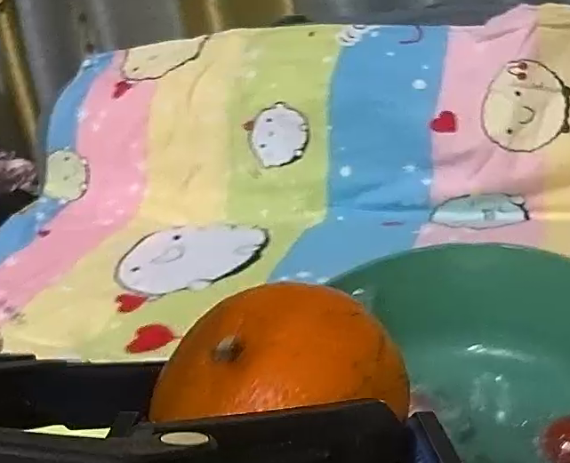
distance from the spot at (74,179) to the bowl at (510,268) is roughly 62.6 centimeters
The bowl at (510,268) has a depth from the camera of 31.7 centimeters.
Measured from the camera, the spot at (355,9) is 93.9 centimeters away.
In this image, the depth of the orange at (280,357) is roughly 11.3 centimeters.
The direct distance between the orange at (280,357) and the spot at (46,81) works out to 118.9 centimeters.
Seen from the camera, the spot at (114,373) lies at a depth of 14.2 centimeters.
